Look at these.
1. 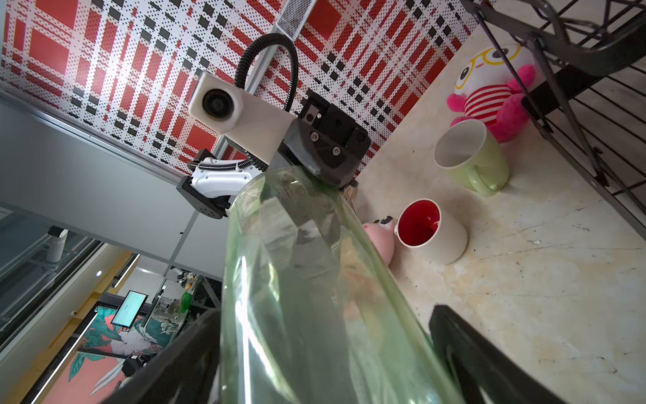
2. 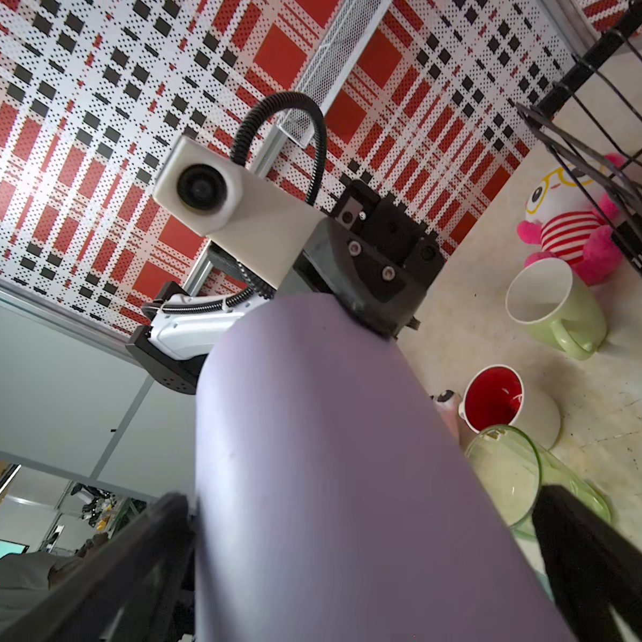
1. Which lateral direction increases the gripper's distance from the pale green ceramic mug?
Left
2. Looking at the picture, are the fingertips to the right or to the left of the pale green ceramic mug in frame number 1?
Left
